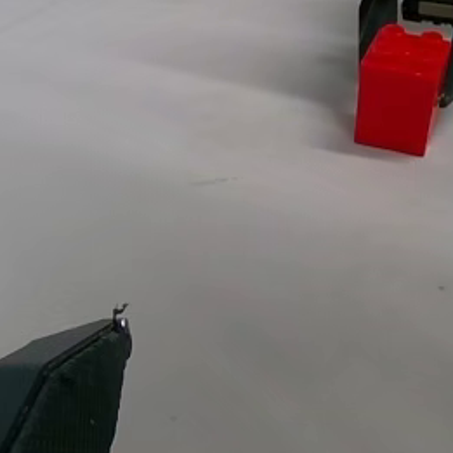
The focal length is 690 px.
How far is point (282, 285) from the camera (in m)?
0.221
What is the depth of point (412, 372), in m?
0.190
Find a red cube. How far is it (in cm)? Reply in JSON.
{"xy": [405, 63], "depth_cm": 26.5}
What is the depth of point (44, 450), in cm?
7.0
